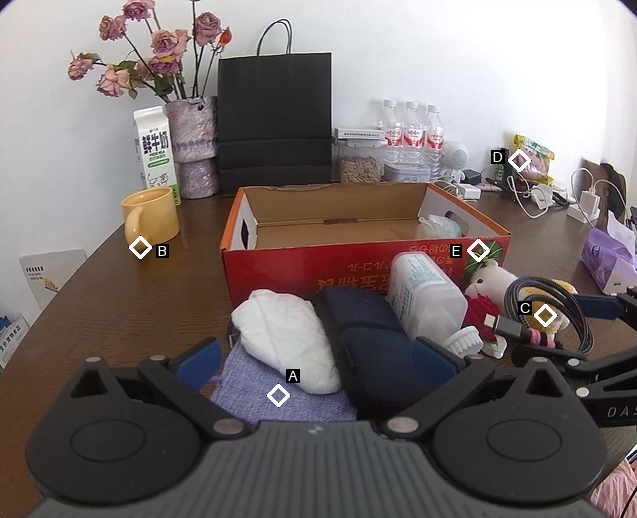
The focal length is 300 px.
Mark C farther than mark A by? 0.042 m
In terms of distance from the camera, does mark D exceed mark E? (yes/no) yes
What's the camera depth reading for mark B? 0.400 m
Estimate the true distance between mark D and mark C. 0.794 m
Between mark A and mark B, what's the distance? 0.354 m
